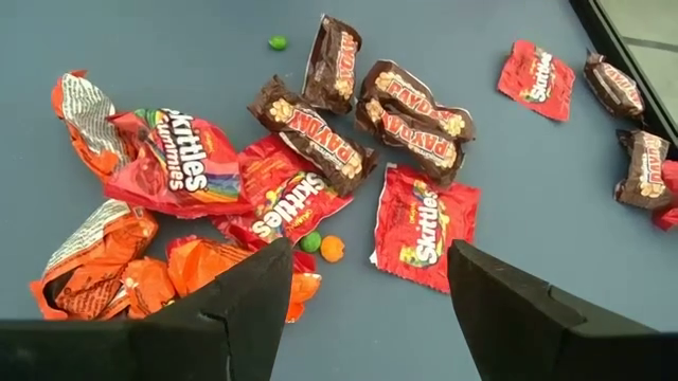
Pixel (512, 40) is how far from the camera, in inches? Answer in a sentence. The distance from the camera to pixel (512, 40) is 14.5 inches.
What distance is pixel (181, 295) from the camera at, in inches? Answer in a sentence. The depth of pixel (181, 295) is 6.7 inches.
Tell me the distance from the viewpoint to pixel (173, 289). Answer in inches. Answer in a sentence. The distance between the lens and pixel (173, 289) is 6.8 inches.
As seen in the photo, which lies farther from the camera: pixel (430, 187) or pixel (519, 110)? Answer in a sentence. In terms of distance to the camera, between pixel (430, 187) and pixel (519, 110) the larger belongs to pixel (519, 110).
Tell me how far it is between pixel (512, 40) and pixel (408, 66). Answer in inches. Answer in a sentence. The straight-line distance between pixel (512, 40) and pixel (408, 66) is 5.7 inches.
If you measured straight from pixel (173, 289) to pixel (181, 295) with a ruler, what would you get, in inches? Answer in a sentence. Pixel (173, 289) and pixel (181, 295) sit about 0.2 inches from each other.
